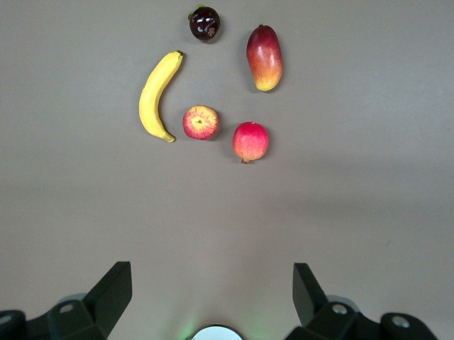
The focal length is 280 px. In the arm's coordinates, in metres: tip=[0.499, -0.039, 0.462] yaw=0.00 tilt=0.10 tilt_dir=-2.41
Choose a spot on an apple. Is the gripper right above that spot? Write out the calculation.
Apple: pixel (200, 123)
Going straight down, the gripper lands at: (240, 168)
Error right in the image ≈ -0.076 m
Error up in the image ≈ 0.100 m
Image right, in the arm's axes = (cos(yaw), sin(yaw)) = (cos(0.00), sin(0.00)) = (1.000, 0.000)
Image up, in the arm's axes = (-sin(yaw), cos(yaw)) = (0.000, 1.000)
Move = error right * image right + error up * image up = -0.076 * (1.000, 0.000) + 0.100 * (0.000, 1.000) = (-0.076, 0.100) m
Target = tip + move = (0.499, -0.039) + (-0.076, 0.100) = (0.423, 0.061) m
Distance to move = sqrt((-0.076)^2 + 0.100^2) = 0.126 m
Lined up (within 0.02 m)? 0.126 >= 0.02, so no
